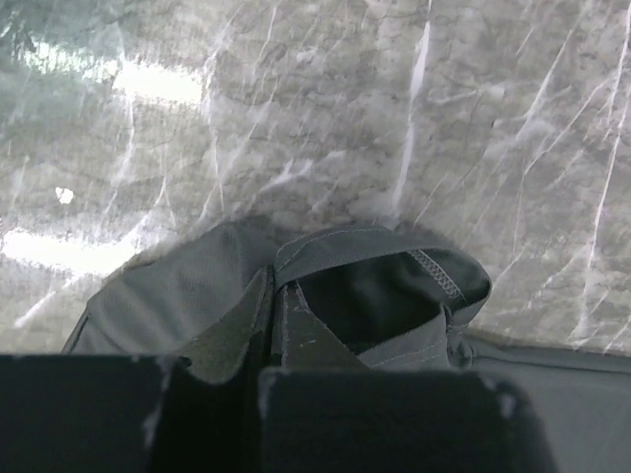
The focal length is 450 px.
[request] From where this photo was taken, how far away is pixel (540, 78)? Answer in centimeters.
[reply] 20.8
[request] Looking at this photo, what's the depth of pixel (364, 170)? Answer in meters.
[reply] 0.206
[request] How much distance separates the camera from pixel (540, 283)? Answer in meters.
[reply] 0.239
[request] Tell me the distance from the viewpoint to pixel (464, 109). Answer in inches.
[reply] 8.1
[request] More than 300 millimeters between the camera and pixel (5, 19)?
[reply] No.
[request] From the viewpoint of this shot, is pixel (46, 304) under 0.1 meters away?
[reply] No.
